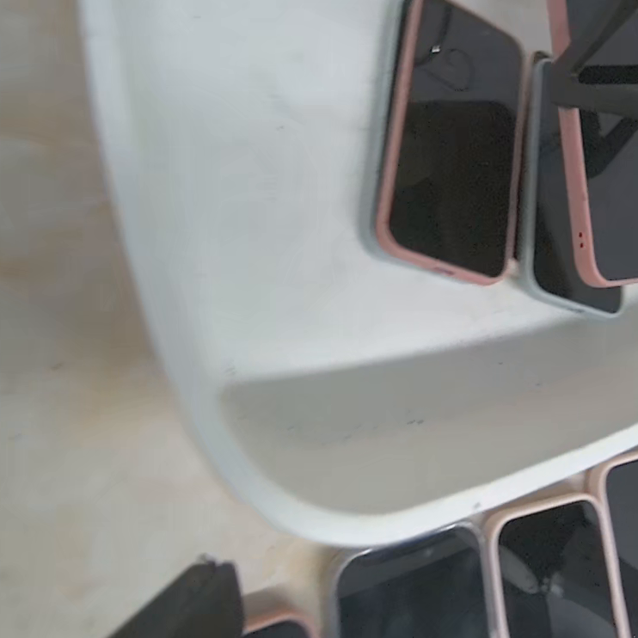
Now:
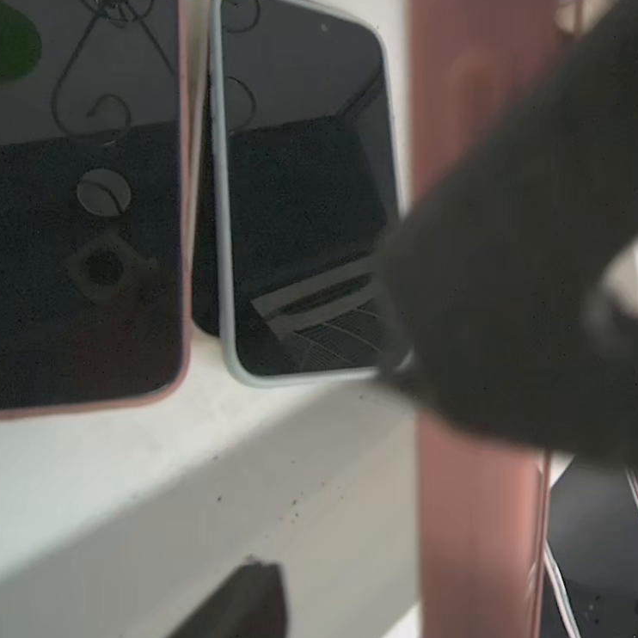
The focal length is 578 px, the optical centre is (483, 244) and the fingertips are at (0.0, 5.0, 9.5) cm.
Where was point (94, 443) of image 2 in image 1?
[447, 302]
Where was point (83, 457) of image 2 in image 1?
[441, 309]
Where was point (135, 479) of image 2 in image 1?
[462, 332]
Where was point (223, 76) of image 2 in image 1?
[538, 109]
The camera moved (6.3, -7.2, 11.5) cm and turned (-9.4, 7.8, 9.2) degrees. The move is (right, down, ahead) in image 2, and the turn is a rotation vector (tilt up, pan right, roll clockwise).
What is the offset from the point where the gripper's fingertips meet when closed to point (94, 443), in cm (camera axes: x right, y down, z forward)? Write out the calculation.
Match in image 1: (447, 302)
Lens distortion: small
Corrected for the turn = (447, 302) rotated by (9.4, -7.8, -9.2) degrees = (370, 219)
Shift in x = 370 - 94 = 276 px
Pixels from centre = 370 - 483 = -113 px
Depth = (focal length * move right - pixels from centre * move ahead) / shift = (578 * 6.3 - (-113) * 11.5) / 276 = (3641.4 - (-1299.5)) / 276 = 4940.9 / 276 = 17.9 cm
Right of the camera ~ -12.1 cm
Down from the camera ~ 5.8 cm
Offset = (right, down, depth) - fingertips = (-12.1, 5.8, 17.9) - (0.0, 5.0, 9.5) = (-12.1, 0.8, 8.4) cm
Is that point where the fingertips would close? no
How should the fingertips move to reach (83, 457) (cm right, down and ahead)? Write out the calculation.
Match in image 1: (441, 309)
Lens distortion: small
Corrected for the turn = (441, 309) rotated by (9.4, -7.8, -9.2) degrees = (365, 227)
Shift in x = 365 - 83 = 282 px
Pixels from centre = 365 - 483 = -118 px
Depth = (focal length * move right - pixels from centre * move ahead) / shift = (578 * 6.3 - (-118) * 11.5) / 282 = (3641.4 - (-1357)) / 282 = 4998.4 / 282 = 17.7 cm
Right of the camera ~ -12.3 cm
Down from the camera ~ 6.1 cm
Offset = (right, down, depth) - fingertips = (-12.3, 6.1, 17.7) - (0.0, 5.0, 9.5) = (-12.3, 1.1, 8.2) cm
Is that point where the fingertips would close? no
